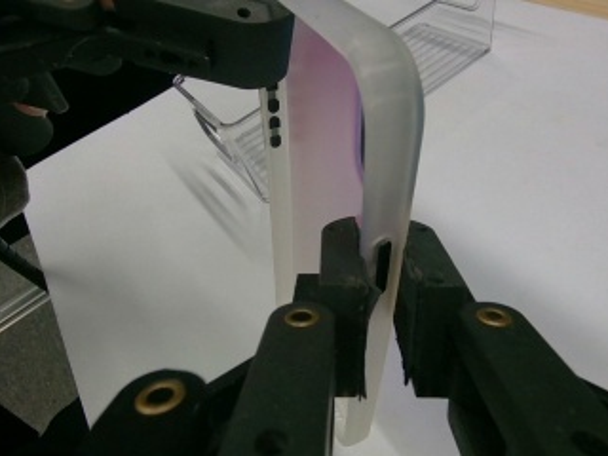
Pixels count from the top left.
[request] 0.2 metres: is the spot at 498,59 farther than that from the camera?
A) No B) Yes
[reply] B) Yes
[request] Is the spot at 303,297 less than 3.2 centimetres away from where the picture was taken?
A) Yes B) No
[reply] B) No
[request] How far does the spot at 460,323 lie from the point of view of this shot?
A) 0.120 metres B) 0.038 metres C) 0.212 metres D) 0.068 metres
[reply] D) 0.068 metres
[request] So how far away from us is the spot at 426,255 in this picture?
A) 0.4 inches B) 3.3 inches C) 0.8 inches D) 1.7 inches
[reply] B) 3.3 inches
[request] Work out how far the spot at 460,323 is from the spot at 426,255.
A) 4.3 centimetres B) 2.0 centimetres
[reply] B) 2.0 centimetres
